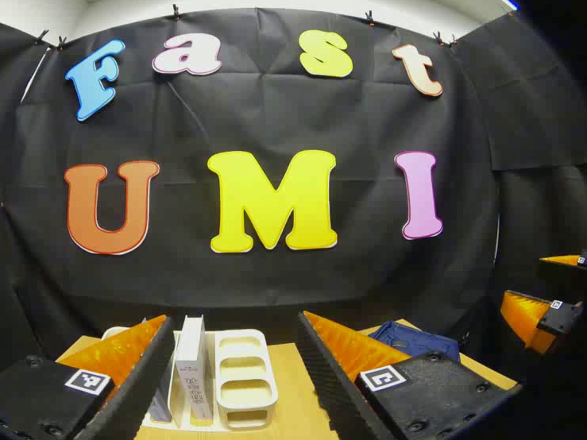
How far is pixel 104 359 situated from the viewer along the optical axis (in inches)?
2.72

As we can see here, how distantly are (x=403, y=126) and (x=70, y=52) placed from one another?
4.075 ft

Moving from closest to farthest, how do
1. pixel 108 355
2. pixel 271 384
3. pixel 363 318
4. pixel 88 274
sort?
1. pixel 108 355
2. pixel 271 384
3. pixel 88 274
4. pixel 363 318

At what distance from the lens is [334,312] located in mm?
658

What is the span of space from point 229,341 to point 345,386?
43.2 centimetres

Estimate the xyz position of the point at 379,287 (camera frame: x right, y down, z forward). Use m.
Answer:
(0.256, 0.218, 0.681)

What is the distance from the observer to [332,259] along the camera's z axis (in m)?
0.641

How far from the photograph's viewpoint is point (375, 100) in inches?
27.12

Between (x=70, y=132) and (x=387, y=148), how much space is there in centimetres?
95.2

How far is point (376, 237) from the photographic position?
0.663m

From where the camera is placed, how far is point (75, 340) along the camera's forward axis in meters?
0.492

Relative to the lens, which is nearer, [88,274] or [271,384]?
[271,384]

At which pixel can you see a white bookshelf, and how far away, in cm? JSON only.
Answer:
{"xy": [245, 382], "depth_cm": 34.1}

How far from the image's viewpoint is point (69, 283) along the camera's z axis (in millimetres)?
475

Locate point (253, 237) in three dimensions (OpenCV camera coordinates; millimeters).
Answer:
(-94, 47, 598)

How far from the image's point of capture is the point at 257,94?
2.023ft

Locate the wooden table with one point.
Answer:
(288,438)

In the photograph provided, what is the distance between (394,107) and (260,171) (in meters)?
0.511

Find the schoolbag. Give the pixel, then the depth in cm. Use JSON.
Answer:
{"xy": [415, 338], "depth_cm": 55.8}
